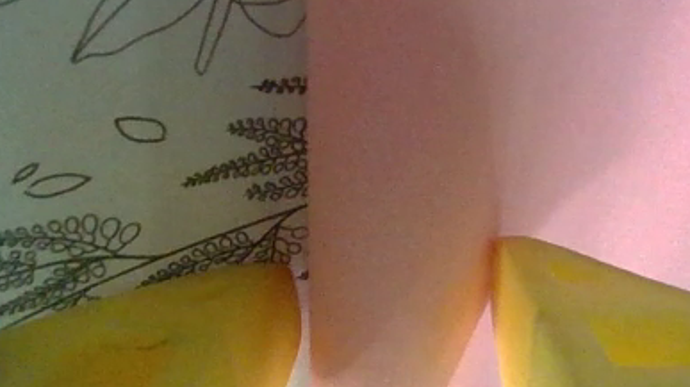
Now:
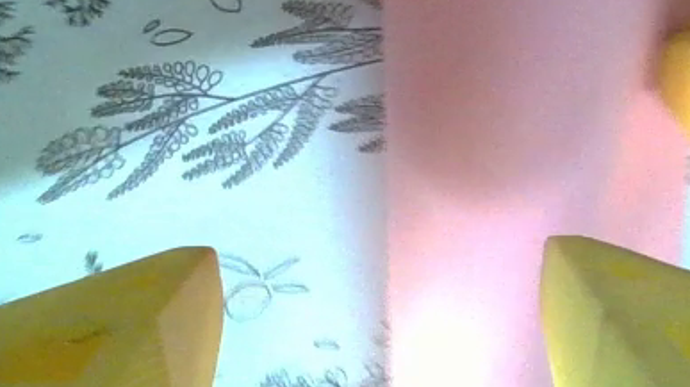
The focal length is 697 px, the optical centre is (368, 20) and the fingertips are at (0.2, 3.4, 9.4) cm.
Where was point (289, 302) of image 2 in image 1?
out of view
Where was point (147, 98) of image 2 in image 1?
[25, 270]
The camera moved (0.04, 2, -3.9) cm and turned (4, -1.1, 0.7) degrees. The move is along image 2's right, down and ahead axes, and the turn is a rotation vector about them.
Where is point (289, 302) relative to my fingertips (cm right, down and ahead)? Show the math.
Same point in image 1: out of view, so can't triangulate
Estimated depth ≈ 13.4 cm
Right of the camera = (x - centre x) × depth / focal length = (289 - 368) × 13.4 / 697 = -1.5 cm
Down from the camera = (y - centre y) × depth / focal length = (302 - 20) × 13.4 / 697 = 5.4 cm
From the fingertips = (right, down, depth) - fingertips = (-1.5, 5.4, 13.4) - (0.2, 3.4, 9.4) = (-1.7, 2.0, 4.0) cm
Between the fingers? no
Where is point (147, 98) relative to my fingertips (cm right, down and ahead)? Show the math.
Same point in image 1: (25, 270)
Lens distortion: small
Without the rotation = (25, 270) rotated by (-4, 1.1, -0.7) degrees = (36, 328)
Parallax in y = 328 - 98 = 230 px
Pixels from centre = 328 - 20 = 308 px
Depth = (focal length × move down - pixels from centre × move ahead) / parallax = (697 × 2 - 308 × (-3.9)) / 230 = (1394 - (-1201.2)) / 230 = 2595.2 / 230 = 11.3 cm
Right of the camera = (x - centre x) × depth / focal length = (147 - 368) × 11.3 / 697 = -3.6 cm
Down from the camera = (y - centre y) × depth / focal length = (98 - 20) × 11.3 / 697 = 1.3 cm
From the fingertips = (right, down, depth) - fingertips = (-3.6, 1.3, 11.3) - (0.2, 3.4, 9.4) = (-3.8, -2.1, 1.9) cm
Between the fingers? no
